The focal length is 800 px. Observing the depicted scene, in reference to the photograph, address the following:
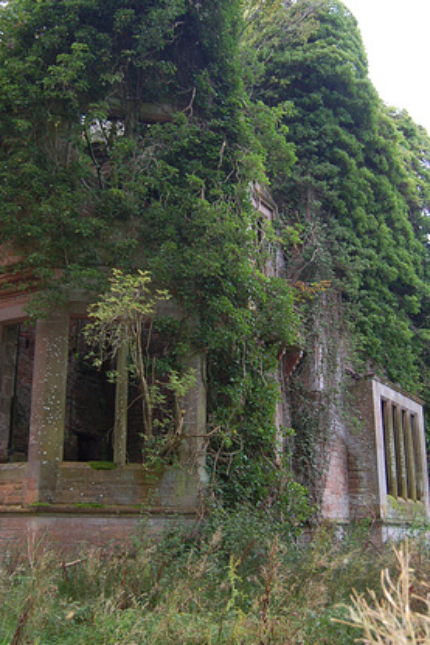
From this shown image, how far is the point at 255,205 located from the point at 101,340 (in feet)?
14.3

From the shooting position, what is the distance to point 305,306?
1453 centimetres

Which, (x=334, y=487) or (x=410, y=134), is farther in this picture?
(x=410, y=134)

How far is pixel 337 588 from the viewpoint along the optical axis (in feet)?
22.8

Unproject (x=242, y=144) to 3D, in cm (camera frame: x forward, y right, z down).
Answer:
(1208, 43, -270)

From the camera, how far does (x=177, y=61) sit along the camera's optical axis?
12.2m

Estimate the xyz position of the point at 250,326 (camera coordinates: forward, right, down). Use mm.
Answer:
(11097, 496, 51)

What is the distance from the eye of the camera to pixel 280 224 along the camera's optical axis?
50.1 feet

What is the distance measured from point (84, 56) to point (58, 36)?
59cm

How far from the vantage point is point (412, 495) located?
1599 cm

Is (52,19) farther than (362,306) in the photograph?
No

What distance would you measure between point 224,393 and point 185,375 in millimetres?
1091

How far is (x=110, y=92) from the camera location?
11480mm

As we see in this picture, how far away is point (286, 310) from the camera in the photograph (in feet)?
37.4

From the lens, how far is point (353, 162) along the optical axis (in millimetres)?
16592

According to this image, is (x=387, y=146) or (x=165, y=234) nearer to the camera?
(x=165, y=234)

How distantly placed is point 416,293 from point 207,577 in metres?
12.3

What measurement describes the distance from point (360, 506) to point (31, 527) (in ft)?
22.2

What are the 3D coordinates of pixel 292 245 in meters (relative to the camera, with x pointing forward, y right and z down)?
(15.57, 1.52, -1.50)

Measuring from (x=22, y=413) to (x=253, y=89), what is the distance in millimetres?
8260

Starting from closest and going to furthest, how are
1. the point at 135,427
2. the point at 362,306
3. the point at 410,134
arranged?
the point at 135,427
the point at 362,306
the point at 410,134

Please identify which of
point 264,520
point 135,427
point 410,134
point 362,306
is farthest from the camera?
point 410,134

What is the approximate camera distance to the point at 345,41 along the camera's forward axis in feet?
57.0
